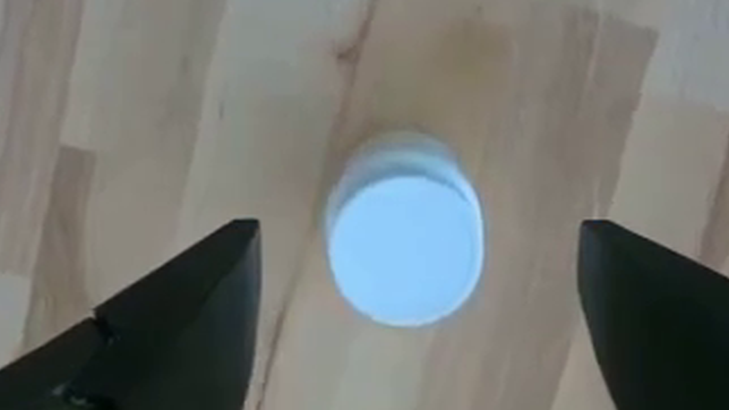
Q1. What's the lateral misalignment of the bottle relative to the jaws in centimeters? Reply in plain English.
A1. That's 0.2 centimeters to the left.

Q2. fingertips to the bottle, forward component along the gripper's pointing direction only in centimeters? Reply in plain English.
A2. 5.4 centimeters along the approach axis.

